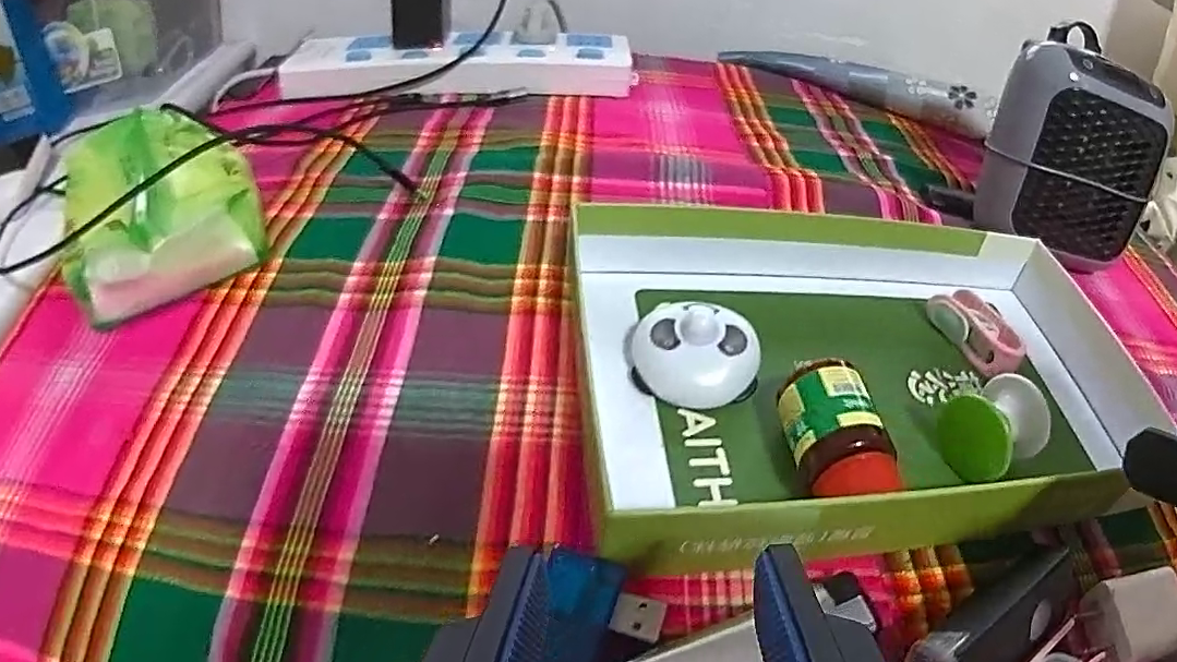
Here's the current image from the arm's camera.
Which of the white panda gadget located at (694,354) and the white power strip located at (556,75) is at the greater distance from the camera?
The white power strip.
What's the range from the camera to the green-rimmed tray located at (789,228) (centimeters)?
About 28.0cm.
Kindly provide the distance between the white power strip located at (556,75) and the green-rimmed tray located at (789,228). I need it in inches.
About 9.1in.
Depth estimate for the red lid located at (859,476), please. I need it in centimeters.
About 19.1cm.
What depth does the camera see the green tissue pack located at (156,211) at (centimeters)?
About 22.2cm.
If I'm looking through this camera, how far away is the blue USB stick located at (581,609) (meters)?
About 0.166m.
